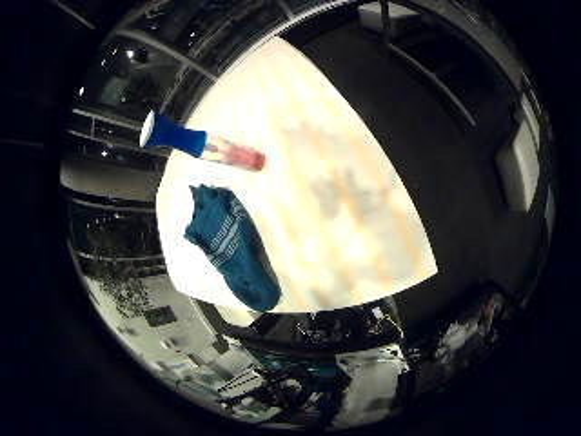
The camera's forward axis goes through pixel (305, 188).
Weighing the pale table located at [345, 182] against the crumpled blue cloth located at [233, 246] for camera distance, the nearer is the pale table.
In camera coordinates, the spray bottle located at [196, 144] has a depth of 0.188 m.
The surface at [236, 266] lies at roughly 0.282 m from the camera.
From the look of it, the surface at [271, 64] is 0.394 m from the camera.
The distance between the lens and the surface at [247, 100] is 0.403 m.
The image puts the surface at [376, 89] at a depth of 0.844 m.
